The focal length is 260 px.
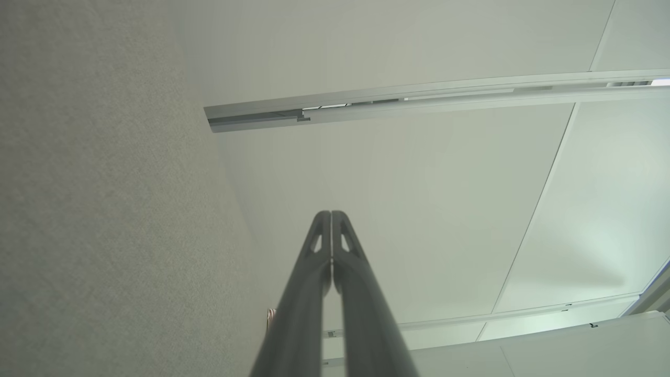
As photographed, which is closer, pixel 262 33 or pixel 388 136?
pixel 262 33

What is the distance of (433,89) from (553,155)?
1.294ft

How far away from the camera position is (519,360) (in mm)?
1017

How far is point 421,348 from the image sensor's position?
112.2 cm

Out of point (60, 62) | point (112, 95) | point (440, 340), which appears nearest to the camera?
point (60, 62)

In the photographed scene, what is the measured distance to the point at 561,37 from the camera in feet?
1.72

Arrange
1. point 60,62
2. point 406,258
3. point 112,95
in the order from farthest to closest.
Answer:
point 406,258, point 112,95, point 60,62

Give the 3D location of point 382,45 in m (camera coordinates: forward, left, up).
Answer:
(0.537, -0.106, 0.291)

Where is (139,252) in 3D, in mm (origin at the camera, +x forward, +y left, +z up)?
(188, 144, -52)

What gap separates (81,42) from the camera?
0.15 meters

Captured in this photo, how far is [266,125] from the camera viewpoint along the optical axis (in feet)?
2.07

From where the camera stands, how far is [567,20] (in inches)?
19.77

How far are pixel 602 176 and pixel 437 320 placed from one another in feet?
2.52

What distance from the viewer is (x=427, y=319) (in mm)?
1055

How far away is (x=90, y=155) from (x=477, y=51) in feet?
2.17

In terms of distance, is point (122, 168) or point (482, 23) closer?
point (122, 168)

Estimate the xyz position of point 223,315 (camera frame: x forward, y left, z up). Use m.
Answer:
(0.320, 0.137, -0.167)

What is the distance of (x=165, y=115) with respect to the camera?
0.799 feet

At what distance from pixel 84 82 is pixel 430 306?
114.8 cm

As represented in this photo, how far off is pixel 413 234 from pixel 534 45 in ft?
1.88

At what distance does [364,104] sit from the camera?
0.62 meters

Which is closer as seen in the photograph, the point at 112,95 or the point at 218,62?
the point at 112,95

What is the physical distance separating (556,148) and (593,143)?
0.329 feet
